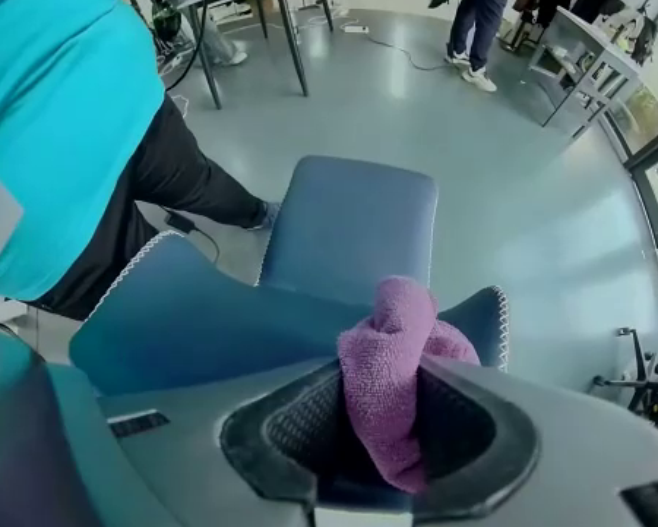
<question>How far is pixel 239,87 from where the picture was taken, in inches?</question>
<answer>approx. 54.3 inches</answer>
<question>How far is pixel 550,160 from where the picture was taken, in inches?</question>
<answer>approx. 36.0 inches</answer>
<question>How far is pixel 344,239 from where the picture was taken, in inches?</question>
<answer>approx. 19.6 inches</answer>
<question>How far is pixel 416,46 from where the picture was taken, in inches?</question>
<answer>approx. 51.9 inches</answer>
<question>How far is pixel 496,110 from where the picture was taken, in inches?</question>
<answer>approx. 41.6 inches</answer>
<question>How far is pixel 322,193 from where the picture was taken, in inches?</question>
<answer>approx. 21.1 inches</answer>
